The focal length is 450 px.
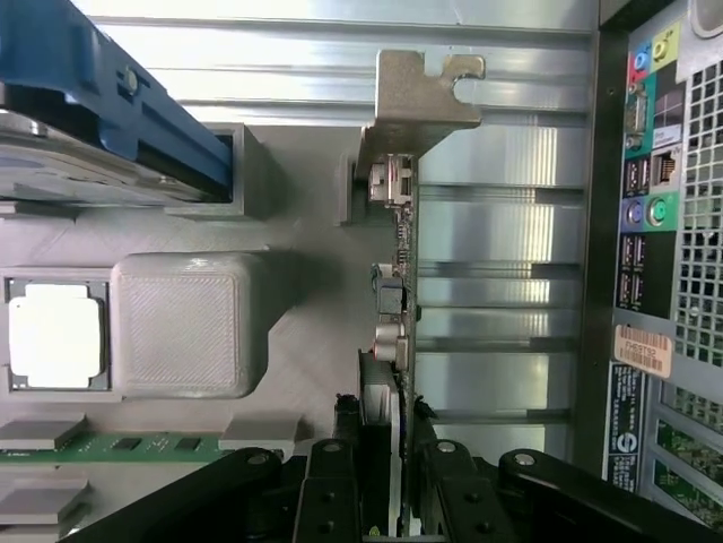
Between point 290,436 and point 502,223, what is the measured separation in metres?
0.151

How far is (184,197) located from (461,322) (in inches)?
5.83

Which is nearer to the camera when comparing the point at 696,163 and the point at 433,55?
the point at 696,163

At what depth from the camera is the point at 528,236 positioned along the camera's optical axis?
23.3 cm

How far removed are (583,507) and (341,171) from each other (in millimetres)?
143

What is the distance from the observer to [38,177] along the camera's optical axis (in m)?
0.128

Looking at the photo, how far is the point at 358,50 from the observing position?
0.224 meters

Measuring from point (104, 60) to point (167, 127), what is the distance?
0.038m

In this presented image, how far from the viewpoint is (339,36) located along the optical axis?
0.223 metres

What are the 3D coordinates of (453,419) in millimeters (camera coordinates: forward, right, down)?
(239, 50, 77)

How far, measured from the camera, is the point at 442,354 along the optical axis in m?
0.237

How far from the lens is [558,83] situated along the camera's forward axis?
0.227 meters

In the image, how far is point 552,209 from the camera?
0.232m

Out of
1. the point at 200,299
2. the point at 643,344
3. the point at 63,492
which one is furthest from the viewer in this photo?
the point at 63,492

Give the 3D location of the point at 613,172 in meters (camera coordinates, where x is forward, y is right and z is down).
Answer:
(0.214, 0.123, -0.051)

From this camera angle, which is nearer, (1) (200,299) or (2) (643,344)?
(1) (200,299)

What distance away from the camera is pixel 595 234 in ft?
0.712
